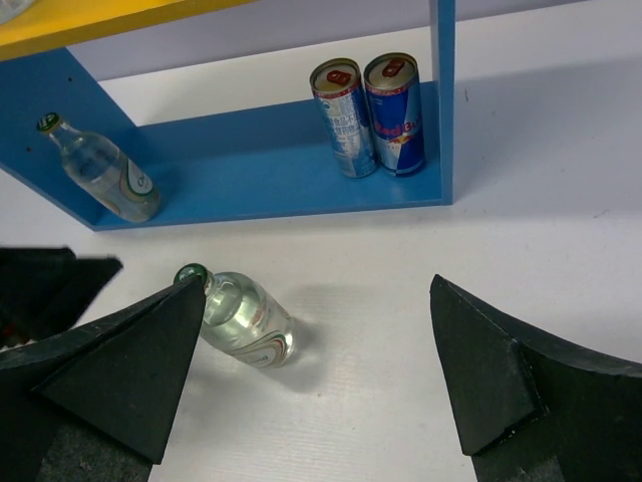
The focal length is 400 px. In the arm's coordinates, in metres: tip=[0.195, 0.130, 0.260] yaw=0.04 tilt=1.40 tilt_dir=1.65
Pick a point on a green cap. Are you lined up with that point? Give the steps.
Green cap: pixel (52, 119)
Going straight down, the gripper lands at: (397, 393)
Offset right in the picture: about -0.325 m
Offset up in the picture: about 0.260 m
Picture right, in the arm's axes = (cos(yaw), sin(yaw)) = (cos(0.04), sin(0.04)) = (0.999, 0.040)
Picture up, in the arm's axes = (-sin(yaw), cos(yaw)) = (-0.040, 0.999)
Move = offset right * picture right + offset up * picture up = -0.325 * (0.999, 0.040) + 0.260 * (-0.040, 0.999) = (-0.335, 0.247) m
Goal = tip + move = (0.195, 0.130) + (-0.335, 0.247) = (-0.140, 0.377) m
Length of the move = sqrt((-0.335)^2 + 0.247^2) = 0.416 m
Lined up (within 0.02 m)? 0.416 >= 0.02, so no
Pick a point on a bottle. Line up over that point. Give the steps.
Bottle: pixel (94, 161)
Going straight down, the gripper lands at: (397, 393)
Offset right in the picture: about -0.316 m
Offset up in the picture: about 0.248 m
Picture right, in the arm's axes = (cos(yaw), sin(yaw)) = (cos(0.04), sin(0.04)) = (0.999, 0.040)
Picture up, in the arm's axes = (-sin(yaw), cos(yaw)) = (-0.040, 0.999)
Move = offset right * picture right + offset up * picture up = -0.316 * (0.999, 0.040) + 0.248 * (-0.040, 0.999) = (-0.326, 0.235) m
Goal = tip + move = (0.195, 0.130) + (-0.326, 0.235) = (-0.131, 0.365) m
Length of the move = sqrt((-0.326)^2 + 0.235^2) = 0.402 m
Lined up already (within 0.02 m)? 0.402 >= 0.02, so no
